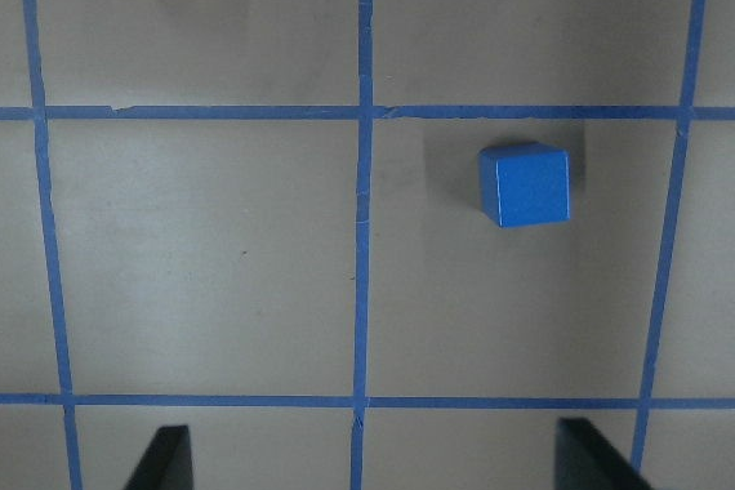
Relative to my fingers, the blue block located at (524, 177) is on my right.
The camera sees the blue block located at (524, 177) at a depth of 410 millimetres.
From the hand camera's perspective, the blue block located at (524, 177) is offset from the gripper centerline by 58 millimetres up.
